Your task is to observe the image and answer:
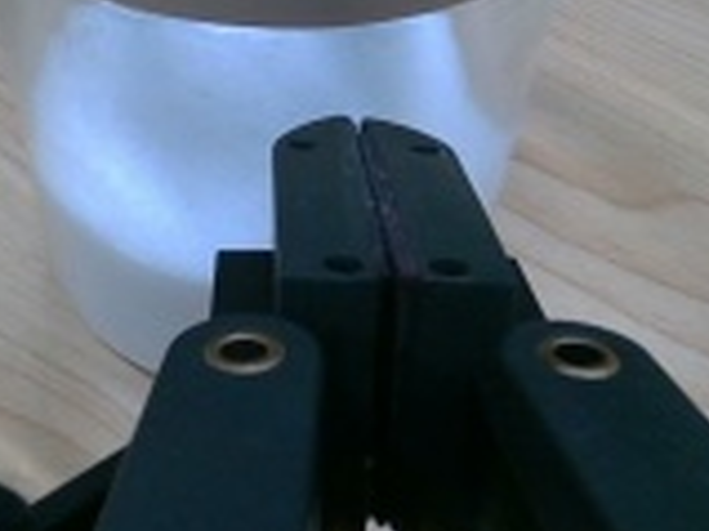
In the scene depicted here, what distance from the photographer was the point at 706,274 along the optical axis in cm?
18.3

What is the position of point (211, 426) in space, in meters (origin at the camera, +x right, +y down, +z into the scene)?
(-0.010, 0.011, 0.066)

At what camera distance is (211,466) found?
0.205ft

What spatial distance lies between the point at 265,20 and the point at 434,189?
2.4 centimetres

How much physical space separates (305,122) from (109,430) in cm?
6.6

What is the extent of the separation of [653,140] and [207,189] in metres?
0.119

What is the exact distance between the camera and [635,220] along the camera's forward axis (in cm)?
19.0

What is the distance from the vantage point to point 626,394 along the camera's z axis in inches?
2.84

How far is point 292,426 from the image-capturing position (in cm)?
6.7

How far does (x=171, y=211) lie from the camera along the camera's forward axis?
12.2cm

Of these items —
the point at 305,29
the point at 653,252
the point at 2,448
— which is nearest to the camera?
the point at 305,29

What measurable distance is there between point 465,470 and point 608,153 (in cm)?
13.0

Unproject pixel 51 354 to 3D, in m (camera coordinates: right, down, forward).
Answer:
(-0.050, 0.015, 0.159)

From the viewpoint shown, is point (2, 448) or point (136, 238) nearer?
point (136, 238)

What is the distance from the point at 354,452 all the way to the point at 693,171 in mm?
138

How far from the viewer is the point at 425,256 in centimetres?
8.4

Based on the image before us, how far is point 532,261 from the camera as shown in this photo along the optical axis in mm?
181

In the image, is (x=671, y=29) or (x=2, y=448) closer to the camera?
(x=2, y=448)

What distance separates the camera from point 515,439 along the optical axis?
0.240 ft

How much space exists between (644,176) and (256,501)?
0.509 feet

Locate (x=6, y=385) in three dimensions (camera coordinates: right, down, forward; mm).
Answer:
(-56, 19, 155)

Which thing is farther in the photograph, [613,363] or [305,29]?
[305,29]

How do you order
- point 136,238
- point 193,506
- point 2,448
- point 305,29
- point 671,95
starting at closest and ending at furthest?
1. point 193,506
2. point 305,29
3. point 136,238
4. point 2,448
5. point 671,95
